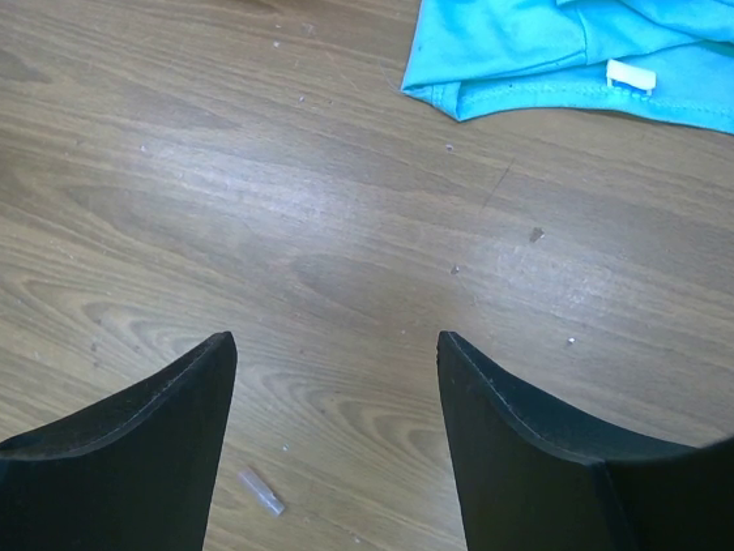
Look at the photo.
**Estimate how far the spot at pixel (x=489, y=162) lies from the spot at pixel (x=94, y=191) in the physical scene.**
Approx. 242 mm

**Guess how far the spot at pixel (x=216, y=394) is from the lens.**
Approx. 128 mm

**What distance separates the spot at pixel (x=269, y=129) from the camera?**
Approx. 302 mm

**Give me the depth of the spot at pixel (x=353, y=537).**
Approx. 287 mm

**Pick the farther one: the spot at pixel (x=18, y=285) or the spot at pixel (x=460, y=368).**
The spot at pixel (x=18, y=285)

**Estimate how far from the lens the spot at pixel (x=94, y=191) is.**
Approx. 318 mm

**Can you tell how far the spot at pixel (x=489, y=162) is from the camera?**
Approx. 283 mm

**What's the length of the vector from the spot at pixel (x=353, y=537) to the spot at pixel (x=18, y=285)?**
Approx. 262 mm

